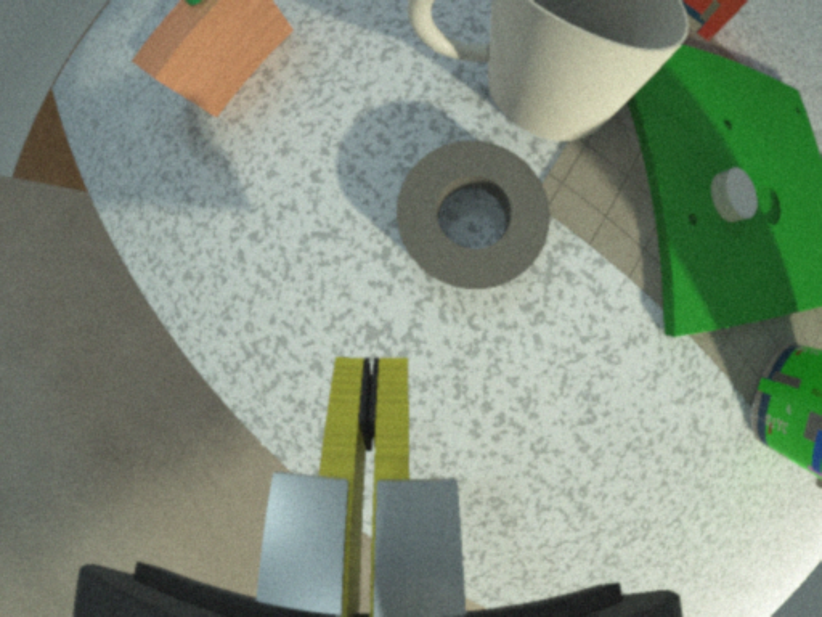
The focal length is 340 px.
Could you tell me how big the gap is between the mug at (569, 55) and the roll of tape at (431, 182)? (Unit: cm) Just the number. 2
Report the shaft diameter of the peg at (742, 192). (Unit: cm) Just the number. 3
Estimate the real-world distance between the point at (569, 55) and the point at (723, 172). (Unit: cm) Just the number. 13
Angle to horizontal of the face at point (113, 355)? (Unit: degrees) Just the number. 90
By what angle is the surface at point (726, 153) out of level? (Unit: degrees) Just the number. 0
